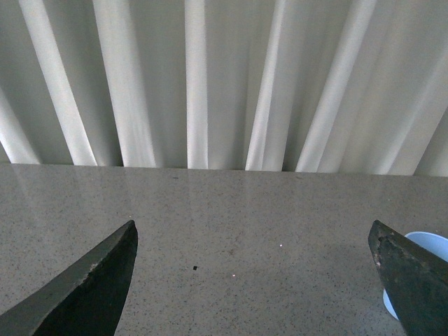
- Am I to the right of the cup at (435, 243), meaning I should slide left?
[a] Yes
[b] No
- [b]
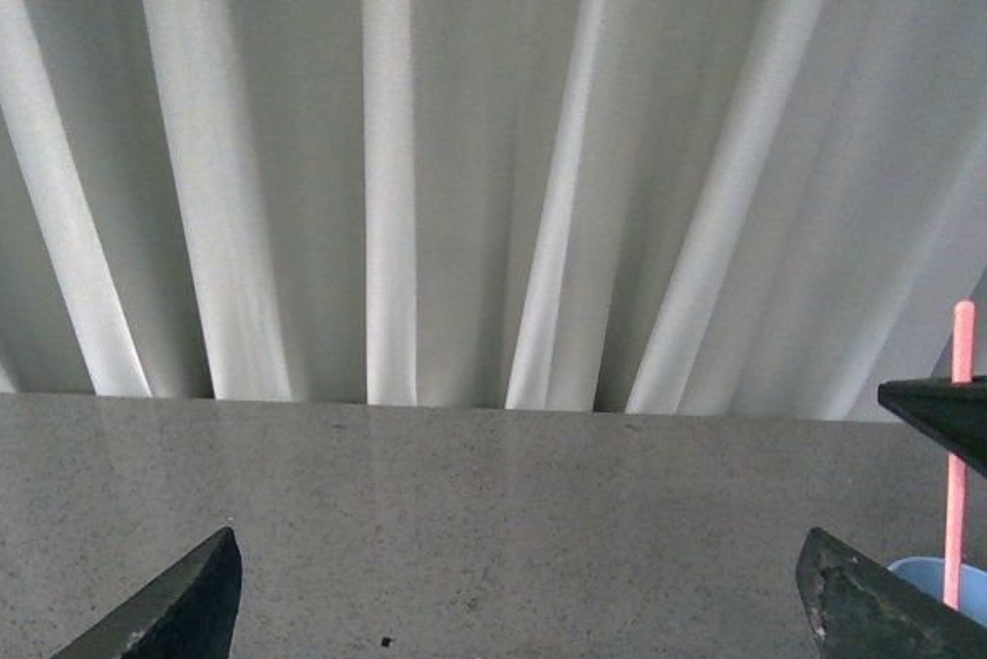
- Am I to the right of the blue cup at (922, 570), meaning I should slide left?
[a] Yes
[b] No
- [b]
